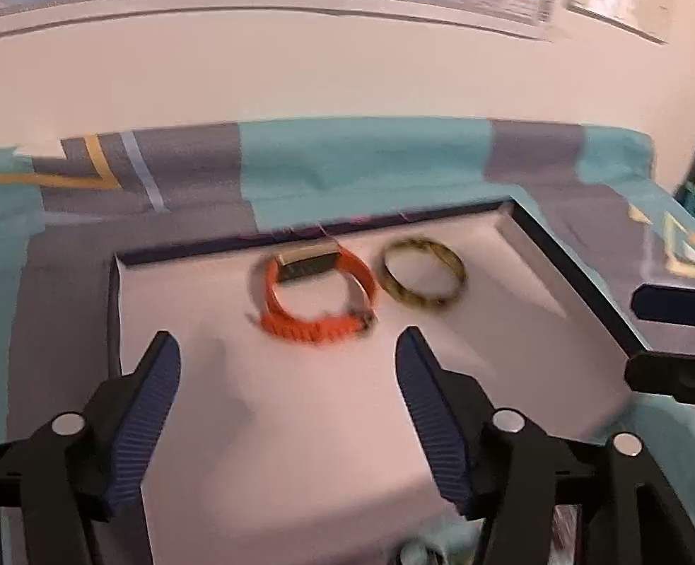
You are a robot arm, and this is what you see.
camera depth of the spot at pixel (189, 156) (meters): 0.31
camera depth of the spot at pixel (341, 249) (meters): 0.27
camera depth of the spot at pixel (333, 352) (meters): 0.24
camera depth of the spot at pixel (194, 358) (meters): 0.22
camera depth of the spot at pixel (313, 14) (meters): 0.28
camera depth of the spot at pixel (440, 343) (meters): 0.26
